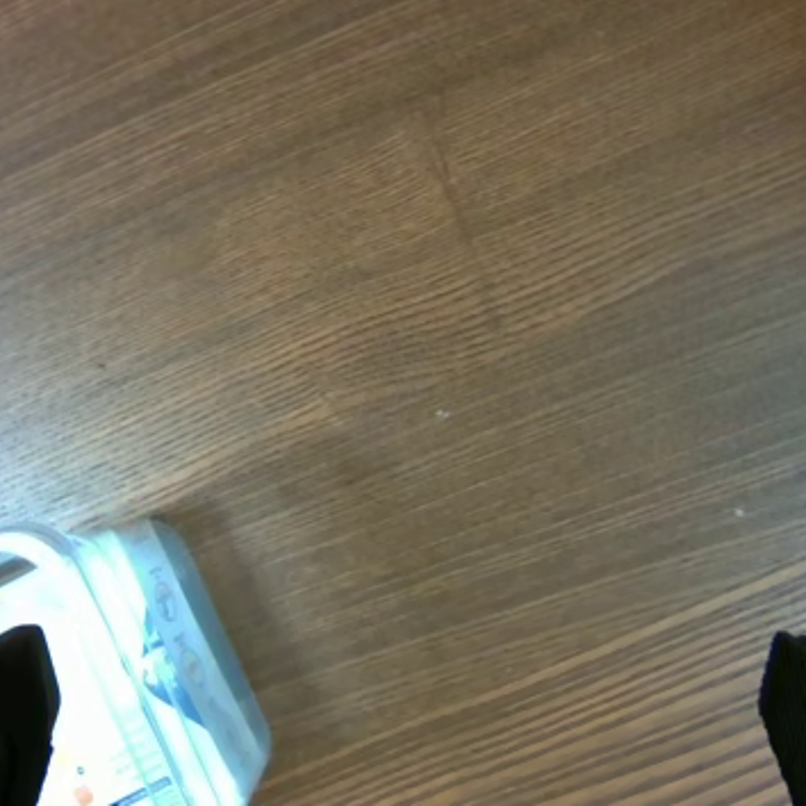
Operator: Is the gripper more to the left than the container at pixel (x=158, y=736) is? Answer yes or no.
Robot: no
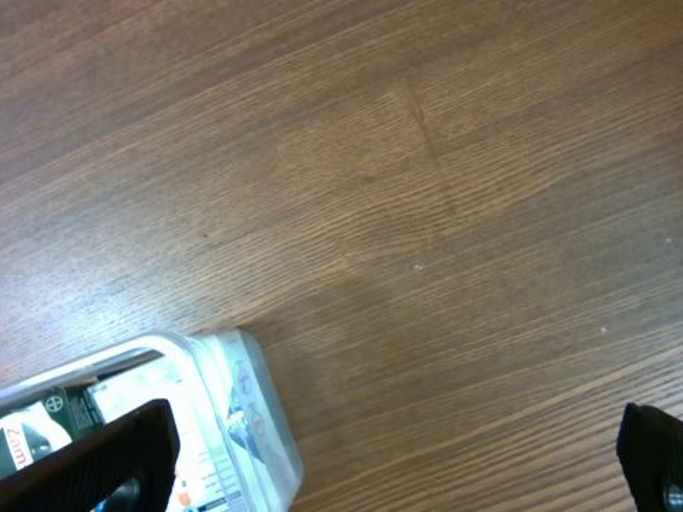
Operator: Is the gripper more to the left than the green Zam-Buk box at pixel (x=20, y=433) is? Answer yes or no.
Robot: no
